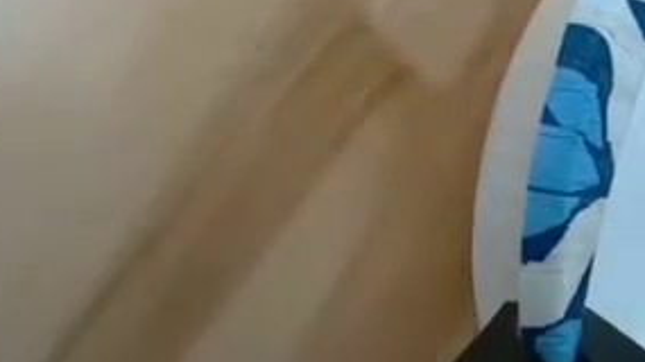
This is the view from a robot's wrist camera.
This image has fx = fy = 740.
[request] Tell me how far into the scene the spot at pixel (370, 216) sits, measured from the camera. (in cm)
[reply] 16 cm.
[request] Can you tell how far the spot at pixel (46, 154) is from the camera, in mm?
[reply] 117 mm.
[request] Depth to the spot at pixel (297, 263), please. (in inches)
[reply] 6 in.
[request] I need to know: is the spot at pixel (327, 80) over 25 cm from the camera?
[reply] No.
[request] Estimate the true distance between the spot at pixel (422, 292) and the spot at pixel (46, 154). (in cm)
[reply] 9 cm.
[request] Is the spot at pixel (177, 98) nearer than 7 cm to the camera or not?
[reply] No.
